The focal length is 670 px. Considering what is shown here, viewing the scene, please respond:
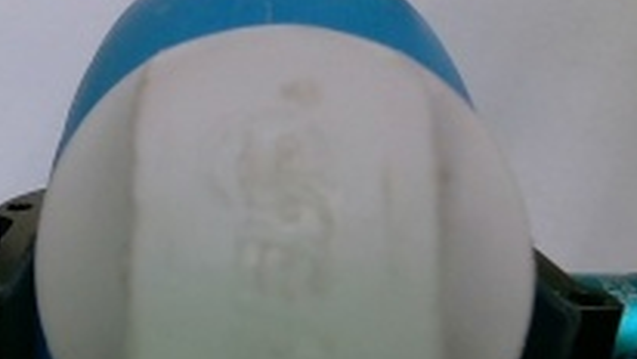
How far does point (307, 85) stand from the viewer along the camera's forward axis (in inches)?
2.81

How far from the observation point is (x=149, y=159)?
0.211 feet

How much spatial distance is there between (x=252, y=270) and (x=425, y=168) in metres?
0.021

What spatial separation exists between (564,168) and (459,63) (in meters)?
0.090

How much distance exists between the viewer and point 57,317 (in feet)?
0.221

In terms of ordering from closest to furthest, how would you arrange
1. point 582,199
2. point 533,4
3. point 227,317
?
point 227,317
point 582,199
point 533,4

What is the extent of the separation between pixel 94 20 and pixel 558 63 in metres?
0.295

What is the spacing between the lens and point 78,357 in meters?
0.065

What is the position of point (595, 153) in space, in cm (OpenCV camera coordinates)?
(16.3, -1.5, 44.4)

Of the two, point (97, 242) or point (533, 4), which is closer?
point (97, 242)

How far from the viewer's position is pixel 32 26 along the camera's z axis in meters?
0.425

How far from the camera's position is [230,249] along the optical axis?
2.40 inches

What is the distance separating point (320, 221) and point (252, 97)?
1.5cm

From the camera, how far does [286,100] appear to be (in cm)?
6.9

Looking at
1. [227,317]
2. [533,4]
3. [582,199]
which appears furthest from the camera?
[533,4]

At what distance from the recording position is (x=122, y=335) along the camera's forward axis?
0.061 m

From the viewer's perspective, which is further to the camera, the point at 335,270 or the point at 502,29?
the point at 502,29

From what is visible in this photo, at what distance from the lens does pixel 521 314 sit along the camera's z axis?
0.077 m

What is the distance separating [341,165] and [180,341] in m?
0.023

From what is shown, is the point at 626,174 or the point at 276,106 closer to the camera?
the point at 276,106

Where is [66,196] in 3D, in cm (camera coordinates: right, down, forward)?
(-2.8, 0.2, 7.1)

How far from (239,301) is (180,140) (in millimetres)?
17

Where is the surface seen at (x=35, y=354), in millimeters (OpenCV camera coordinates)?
(-36, 22, 80)
